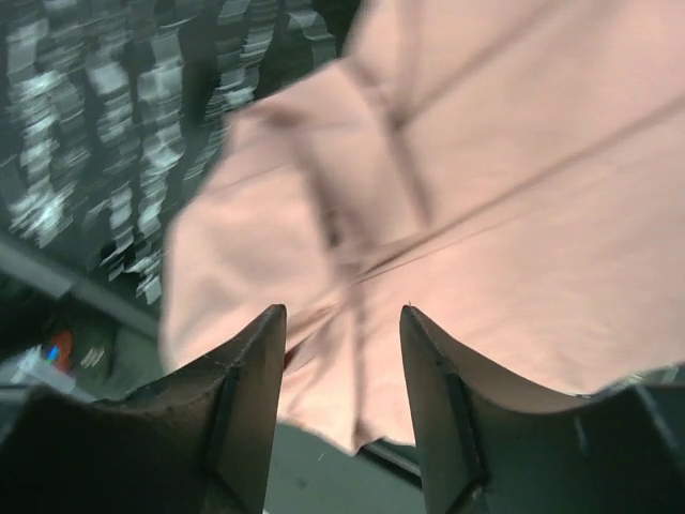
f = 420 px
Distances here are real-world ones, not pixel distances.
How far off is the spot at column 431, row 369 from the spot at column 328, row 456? 29.1 cm
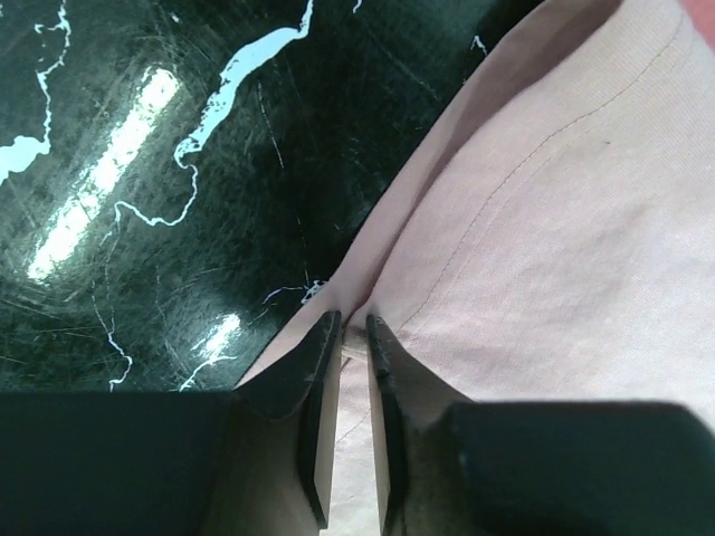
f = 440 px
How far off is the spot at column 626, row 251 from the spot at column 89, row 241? 18.3 cm
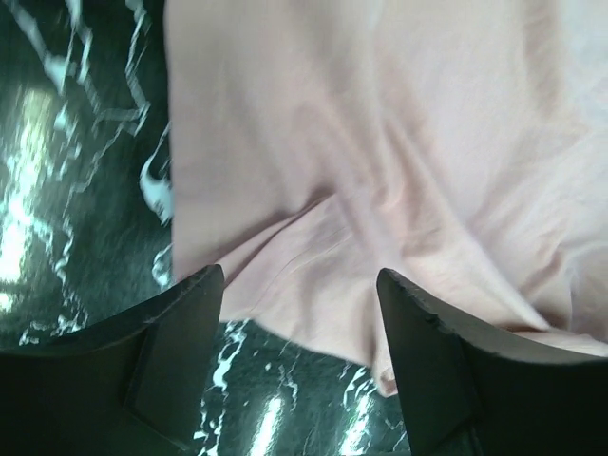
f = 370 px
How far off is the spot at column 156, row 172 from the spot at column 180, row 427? 12.4 cm
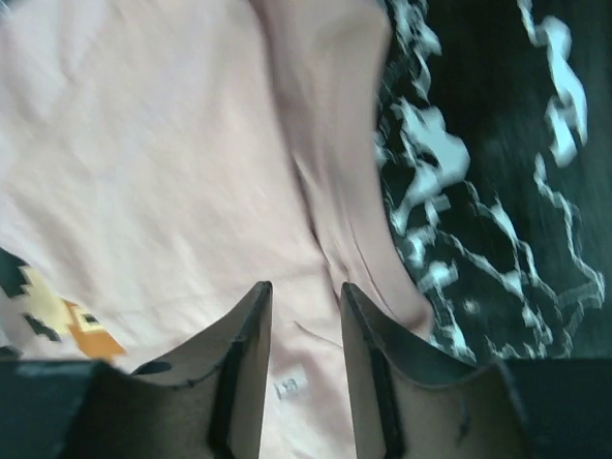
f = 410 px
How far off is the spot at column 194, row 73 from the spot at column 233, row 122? 2.9 cm
